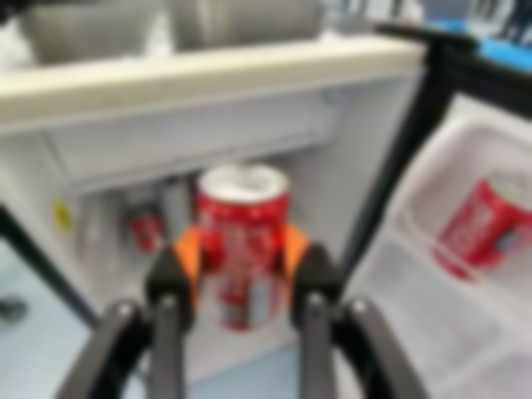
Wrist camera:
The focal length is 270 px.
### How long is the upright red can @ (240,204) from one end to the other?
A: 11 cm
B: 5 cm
A

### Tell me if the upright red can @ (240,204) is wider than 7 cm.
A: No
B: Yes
A

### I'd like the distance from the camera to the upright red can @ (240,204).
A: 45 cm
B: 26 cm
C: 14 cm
C

